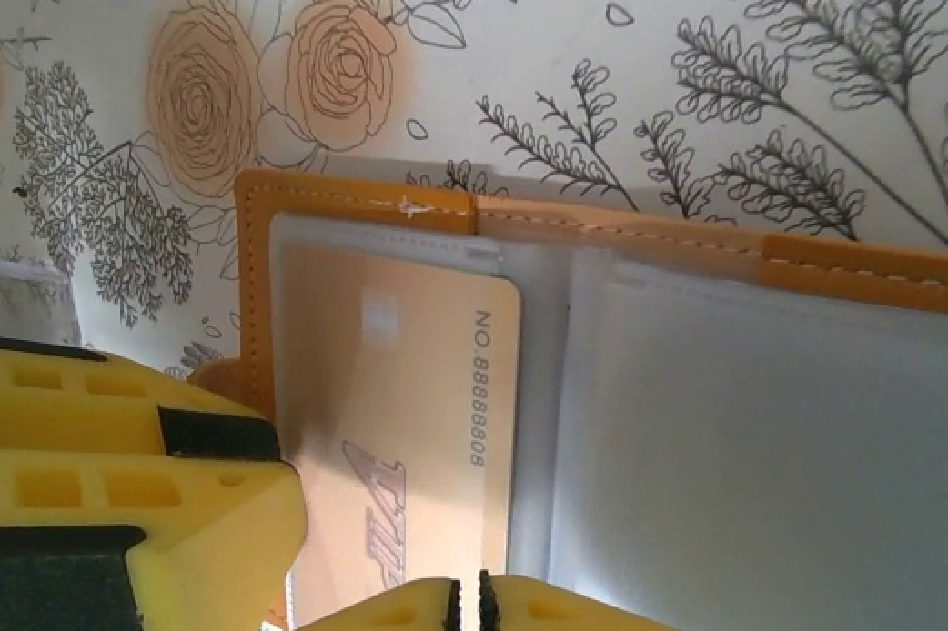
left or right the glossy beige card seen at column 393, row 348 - Left.
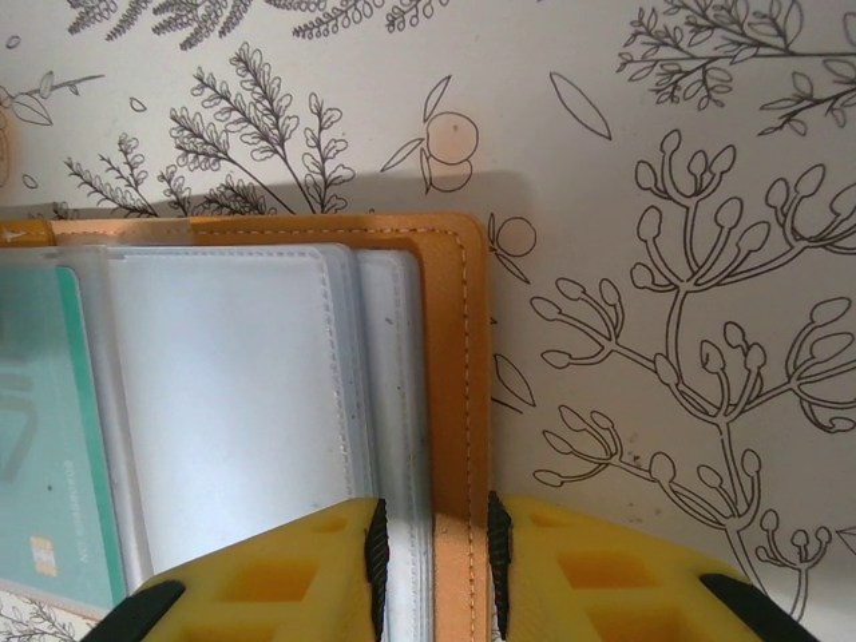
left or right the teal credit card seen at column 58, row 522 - Left.
